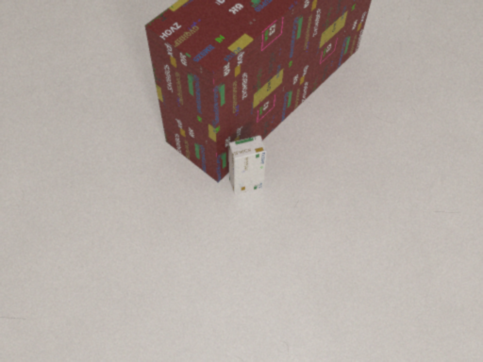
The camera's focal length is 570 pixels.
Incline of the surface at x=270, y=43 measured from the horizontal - 90 degrees
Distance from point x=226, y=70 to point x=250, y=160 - 10 cm
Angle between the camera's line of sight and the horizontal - 60 degrees
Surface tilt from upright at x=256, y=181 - 0 degrees
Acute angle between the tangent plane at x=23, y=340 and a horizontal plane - 0 degrees
